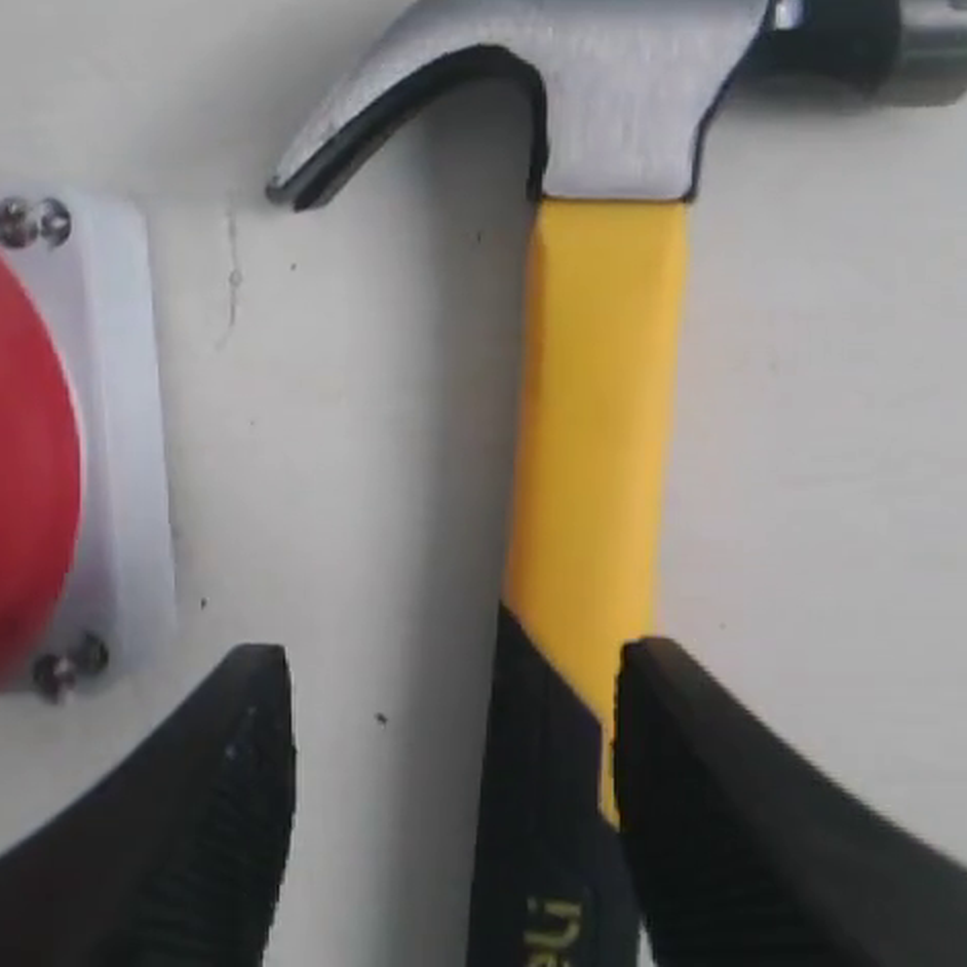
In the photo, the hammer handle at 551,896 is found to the right of the gripper.
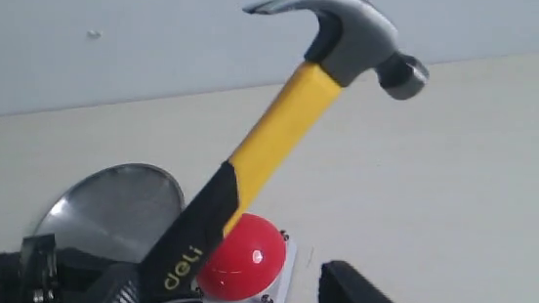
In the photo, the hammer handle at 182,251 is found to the left of the gripper.
